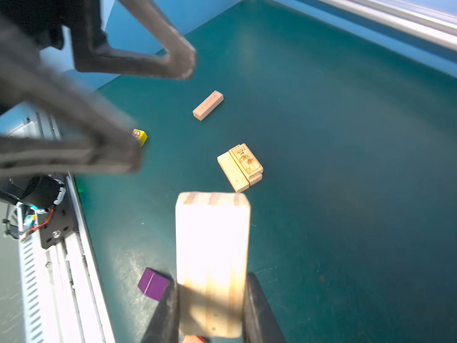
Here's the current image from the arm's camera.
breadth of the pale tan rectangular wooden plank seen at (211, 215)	29 mm
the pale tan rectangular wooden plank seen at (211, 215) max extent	59 mm
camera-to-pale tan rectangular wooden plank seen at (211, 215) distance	82 mm
